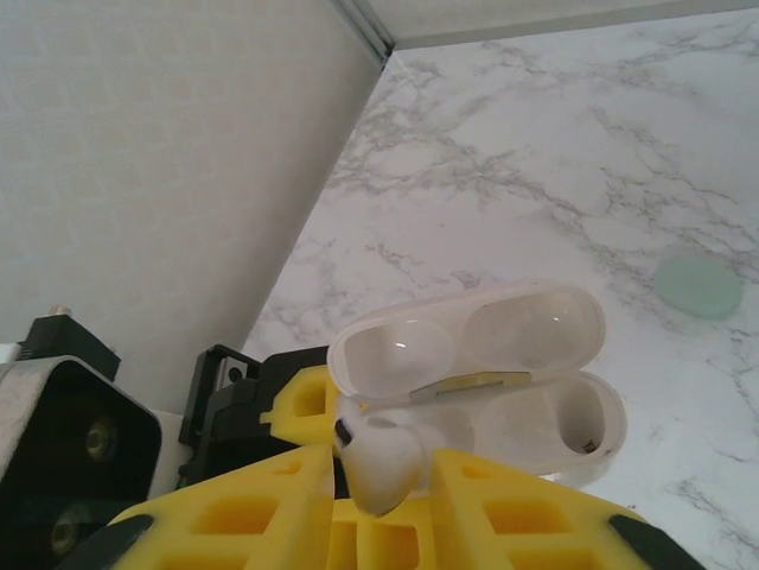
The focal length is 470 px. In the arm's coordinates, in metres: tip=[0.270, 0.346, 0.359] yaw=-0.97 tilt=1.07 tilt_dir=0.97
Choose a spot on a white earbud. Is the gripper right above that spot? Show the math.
White earbud: at (377, 451)
Going straight down, the gripper lands at: (381, 466)
Offset right in the picture ~ 0.003 m
Offset up in the picture ~ 0.001 m
Picture right, in the arm's axes = (cos(yaw), sin(yaw)) = (cos(-0.97), sin(-0.97)) = (0.565, -0.825)
Picture up, in the arm's axes = (-sin(yaw), cos(yaw)) = (0.825, 0.565)
Move = offset right * picture right + offset up * picture up = 0.003 * (0.565, -0.825) + 0.001 * (0.825, 0.565) = (0.003, -0.002) m
Target = tip + move = (0.270, 0.346) + (0.003, -0.002) = (0.273, 0.344) m
Length of the move = sqrt(0.003**2 + (-0.002)**2) = 0.004 m
Lined up (within 0.02 m)? 0.004 < 0.02, so yes
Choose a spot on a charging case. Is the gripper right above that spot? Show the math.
Charging case: at (510, 393)
Going straight down, the gripper lands at: (381, 466)
Offset right in the picture ~ 0.021 m
Offset up in the picture ~ 0.016 m
Picture right, in the arm's axes = (cos(yaw), sin(yaw)) = (cos(-0.97), sin(-0.97)) = (0.565, -0.825)
Picture up, in the arm's axes = (-sin(yaw), cos(yaw)) = (0.825, 0.565)
Move = offset right * picture right + offset up * picture up = 0.021 * (0.565, -0.825) + 0.016 * (0.825, 0.565) = (0.025, -0.008) m
Target = tip + move = (0.270, 0.346) + (0.025, -0.008) = (0.295, 0.338) m
Length of the move = sqrt(0.025**2 + (-0.008)**2) = 0.026 m
Lined up (within 0.02 m)? 0.026 >= 0.02, so no
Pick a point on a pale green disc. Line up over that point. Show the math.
Pale green disc: at (700, 285)
Going straight down, the gripper lands at: (381, 466)
Offset right in the picture ~ 0.085 m
Offset up in the picture ~ 0.173 m
Picture right, in the arm's axes = (cos(yaw), sin(yaw)) = (cos(-0.97), sin(-0.97)) = (0.565, -0.825)
Picture up, in the arm's axes = (-sin(yaw), cos(yaw)) = (0.825, 0.565)
Move = offset right * picture right + offset up * picture up = 0.085 * (0.565, -0.825) + 0.173 * (0.825, 0.565) = (0.191, 0.028) m
Target = tip + move = (0.270, 0.346) + (0.191, 0.028) = (0.461, 0.374) m
Length of the move = sqrt(0.191**2 + 0.028**2) = 0.193 m
Lined up already (within 0.02 m)? 0.193 >= 0.02, so no
